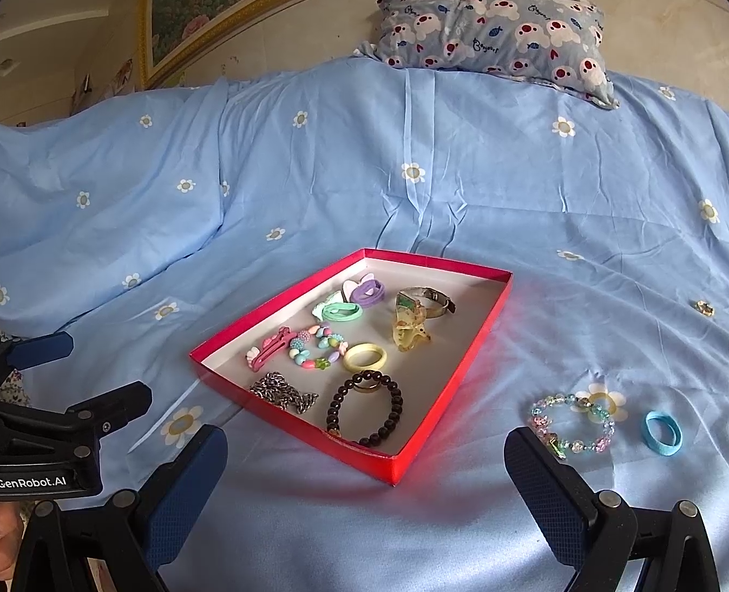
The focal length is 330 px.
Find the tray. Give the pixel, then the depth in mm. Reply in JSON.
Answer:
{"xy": [300, 432], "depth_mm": 186}

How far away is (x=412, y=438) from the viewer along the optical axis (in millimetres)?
162

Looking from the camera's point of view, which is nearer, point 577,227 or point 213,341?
point 213,341

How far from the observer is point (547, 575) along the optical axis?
88 millimetres

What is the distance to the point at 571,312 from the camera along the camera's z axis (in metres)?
0.297

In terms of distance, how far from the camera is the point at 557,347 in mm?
255

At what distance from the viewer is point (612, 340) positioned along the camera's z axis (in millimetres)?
245

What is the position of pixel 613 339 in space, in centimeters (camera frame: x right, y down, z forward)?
(23.3, 3.3, 24.6)

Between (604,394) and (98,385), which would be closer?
(604,394)

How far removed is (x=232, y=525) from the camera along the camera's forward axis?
0.447 feet

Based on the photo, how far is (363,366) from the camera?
25.8 cm

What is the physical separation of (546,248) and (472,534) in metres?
0.444

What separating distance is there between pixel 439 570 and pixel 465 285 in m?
0.314

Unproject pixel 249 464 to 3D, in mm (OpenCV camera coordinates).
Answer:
(-71, 102, 176)

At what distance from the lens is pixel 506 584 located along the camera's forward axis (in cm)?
9.0

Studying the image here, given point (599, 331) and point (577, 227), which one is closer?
point (599, 331)

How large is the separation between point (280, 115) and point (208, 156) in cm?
24.9

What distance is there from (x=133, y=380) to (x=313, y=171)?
0.558m
